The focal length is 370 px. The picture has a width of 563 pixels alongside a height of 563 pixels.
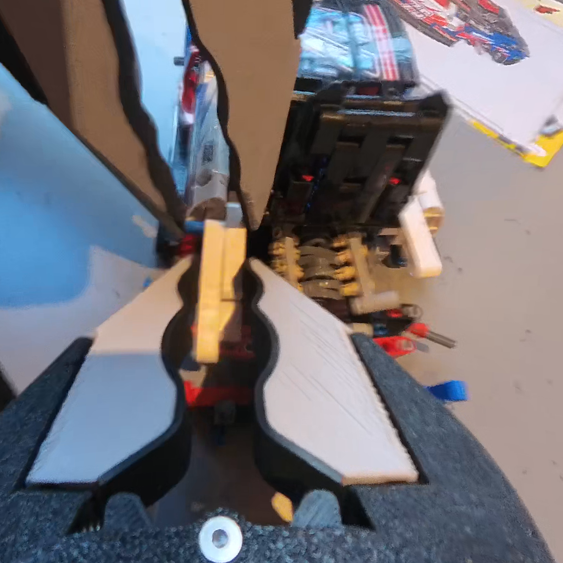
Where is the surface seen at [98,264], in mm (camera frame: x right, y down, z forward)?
(-90, -8, 170)

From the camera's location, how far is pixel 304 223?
155 mm

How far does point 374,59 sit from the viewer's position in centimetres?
16.5

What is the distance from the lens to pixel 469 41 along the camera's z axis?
1.064 ft

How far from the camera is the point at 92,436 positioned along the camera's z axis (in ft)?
0.208

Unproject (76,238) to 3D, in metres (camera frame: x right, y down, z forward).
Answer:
(-0.103, -0.021, 0.173)

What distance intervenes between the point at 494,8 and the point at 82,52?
0.379 meters

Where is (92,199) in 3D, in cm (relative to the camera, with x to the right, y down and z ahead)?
(-10.0, -4.2, 18.5)

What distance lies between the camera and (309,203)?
14.4cm

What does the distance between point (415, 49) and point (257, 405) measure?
313 millimetres

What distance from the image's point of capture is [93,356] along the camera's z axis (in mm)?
81

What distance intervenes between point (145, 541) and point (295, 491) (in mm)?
32

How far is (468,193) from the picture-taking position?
0.253m

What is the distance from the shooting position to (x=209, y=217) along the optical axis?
0.147 meters

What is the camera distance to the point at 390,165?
0.133 meters
